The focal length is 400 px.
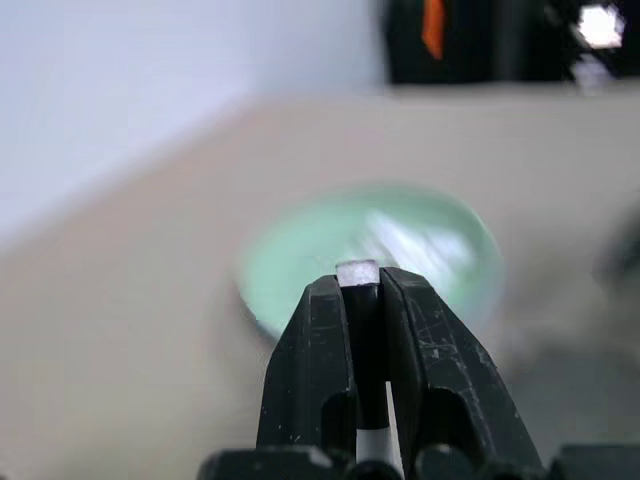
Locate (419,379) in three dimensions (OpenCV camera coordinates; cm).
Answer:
(1.6, 2.2, 6.2)

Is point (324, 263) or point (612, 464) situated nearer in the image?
point (612, 464)

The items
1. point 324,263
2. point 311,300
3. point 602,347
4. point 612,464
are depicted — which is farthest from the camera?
point 324,263

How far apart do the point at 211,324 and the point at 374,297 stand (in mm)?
262

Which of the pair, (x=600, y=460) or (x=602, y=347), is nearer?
(x=600, y=460)

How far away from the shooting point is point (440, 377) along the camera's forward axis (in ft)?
0.202

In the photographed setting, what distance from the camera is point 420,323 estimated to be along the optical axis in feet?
0.234

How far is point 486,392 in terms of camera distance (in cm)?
6.0

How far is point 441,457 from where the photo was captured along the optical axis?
0.055 metres

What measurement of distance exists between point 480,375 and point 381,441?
0.041 metres

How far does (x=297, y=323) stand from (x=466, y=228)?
0.899 ft

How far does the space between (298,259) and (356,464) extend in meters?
0.294

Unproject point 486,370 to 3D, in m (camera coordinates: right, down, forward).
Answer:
(0.027, 0.021, 0.063)

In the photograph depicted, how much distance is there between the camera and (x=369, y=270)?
3.72 inches

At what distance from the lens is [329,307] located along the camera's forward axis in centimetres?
7.5

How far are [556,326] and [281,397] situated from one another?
25.0 centimetres

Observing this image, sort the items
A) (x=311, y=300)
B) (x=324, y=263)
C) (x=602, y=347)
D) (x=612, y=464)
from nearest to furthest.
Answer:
1. (x=612, y=464)
2. (x=311, y=300)
3. (x=602, y=347)
4. (x=324, y=263)

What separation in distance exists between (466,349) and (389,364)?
26 mm

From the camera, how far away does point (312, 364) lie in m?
0.063

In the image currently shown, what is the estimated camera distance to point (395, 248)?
32.7 centimetres

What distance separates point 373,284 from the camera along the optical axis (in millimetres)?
90

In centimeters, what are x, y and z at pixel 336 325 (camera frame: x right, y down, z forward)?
(0.3, 1.5, 7.1)

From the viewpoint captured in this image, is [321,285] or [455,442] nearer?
[455,442]
